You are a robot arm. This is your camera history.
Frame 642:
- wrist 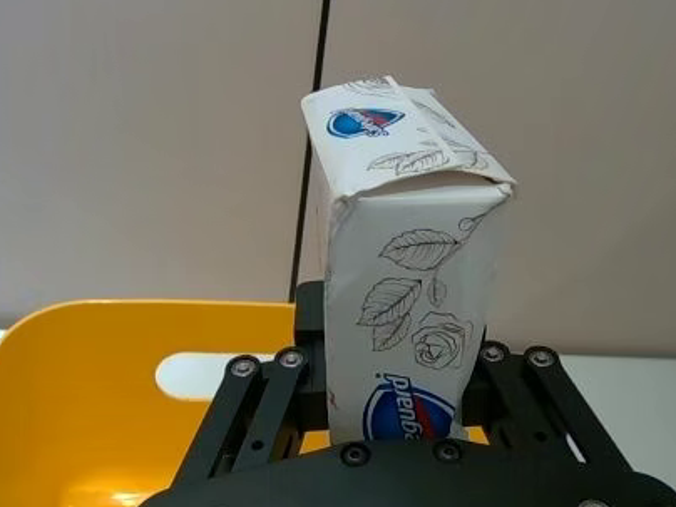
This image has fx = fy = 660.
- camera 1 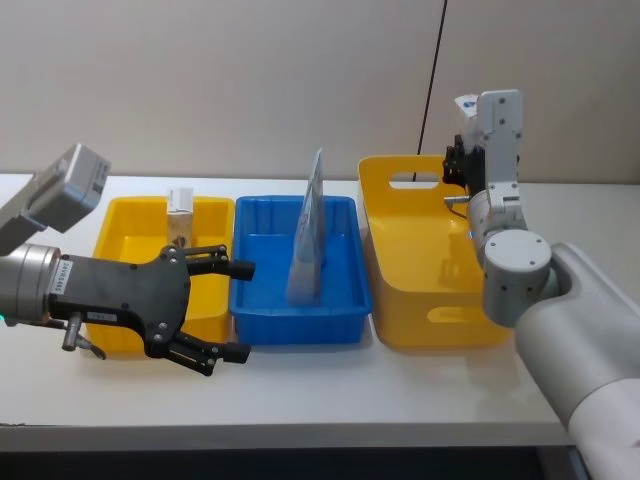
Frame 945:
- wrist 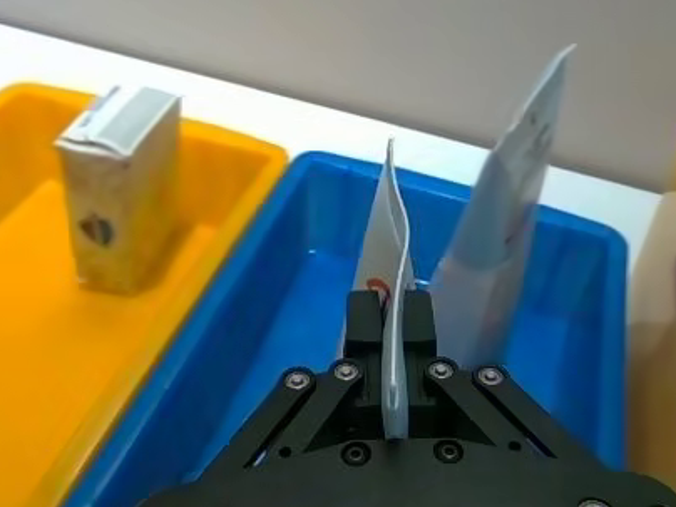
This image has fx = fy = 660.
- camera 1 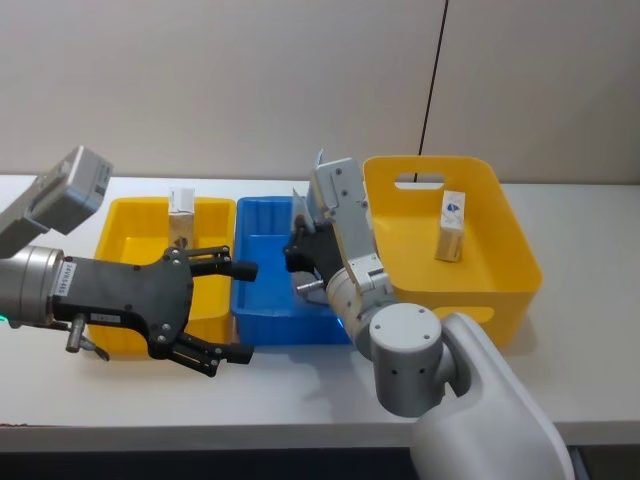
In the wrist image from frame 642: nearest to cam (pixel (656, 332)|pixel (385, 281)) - Pixel (385, 281)
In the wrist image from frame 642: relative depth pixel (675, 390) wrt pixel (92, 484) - 5.6 inches
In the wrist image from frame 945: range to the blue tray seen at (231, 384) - 12.3 inches
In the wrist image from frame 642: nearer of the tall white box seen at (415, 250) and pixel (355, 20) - The tall white box seen at (415, 250)
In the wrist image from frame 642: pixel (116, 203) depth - 16.1 inches
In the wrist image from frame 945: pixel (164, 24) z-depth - 21.1 inches
